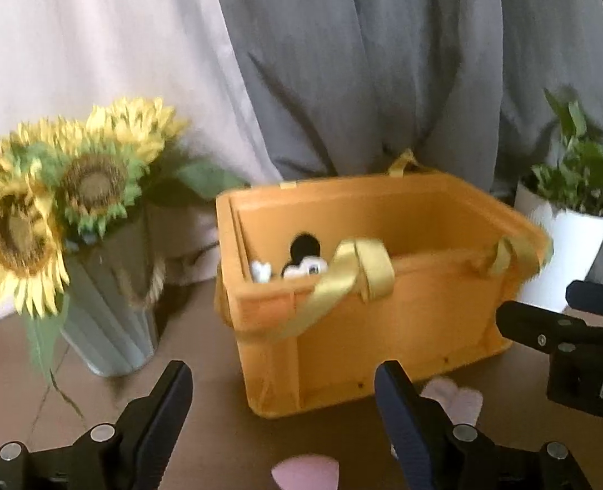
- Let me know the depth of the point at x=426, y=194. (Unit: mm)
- I'd estimate 403 millimetres.
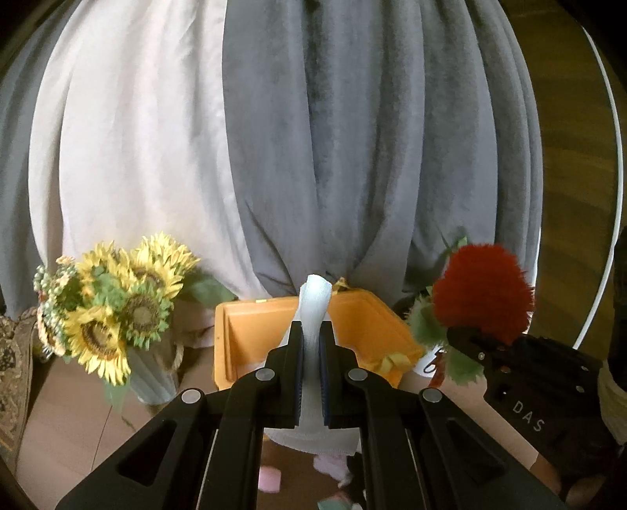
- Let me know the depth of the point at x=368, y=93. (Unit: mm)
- I'd estimate 360 millimetres.
